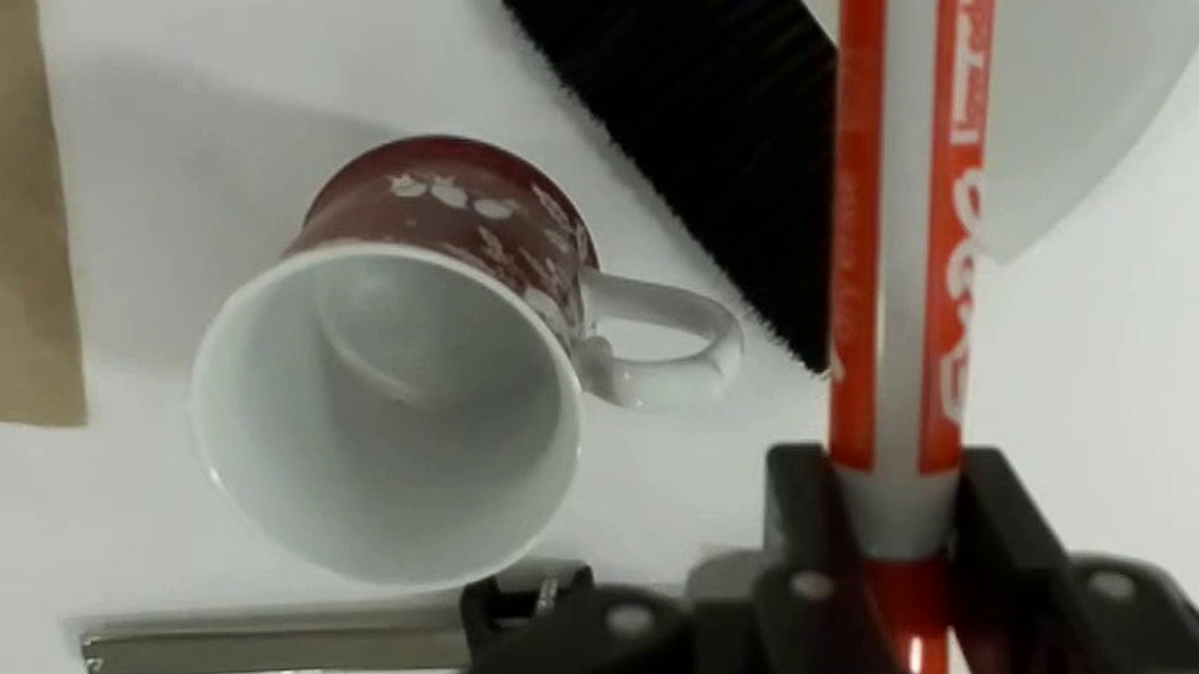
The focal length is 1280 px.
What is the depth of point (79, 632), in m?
0.45
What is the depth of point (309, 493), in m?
0.32
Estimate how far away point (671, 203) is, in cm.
34.8
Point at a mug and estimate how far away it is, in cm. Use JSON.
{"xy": [404, 355], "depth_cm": 37.3}
